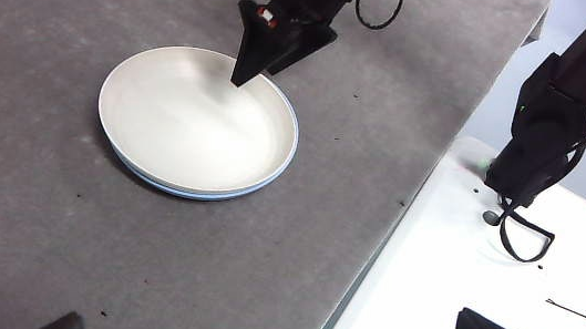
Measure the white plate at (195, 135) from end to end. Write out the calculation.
True size: about 20.5 cm
Endpoints: (110, 74), (282, 172)
Size in pixels = sqrt((282 - 110)^2 + (172 - 74)^2) = 198 px
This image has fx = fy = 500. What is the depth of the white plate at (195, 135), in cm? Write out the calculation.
Depth = focal length * true size / size in pixels = 500 * 20.5 / 198 = 51.8 cm
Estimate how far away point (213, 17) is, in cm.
66.6
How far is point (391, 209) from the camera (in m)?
0.539
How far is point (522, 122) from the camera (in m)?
0.505
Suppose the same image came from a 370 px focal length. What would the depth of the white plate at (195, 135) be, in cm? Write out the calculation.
Depth = focal length * true size / size in pixels = 370 * 20.5 / 198 = 38.3 cm
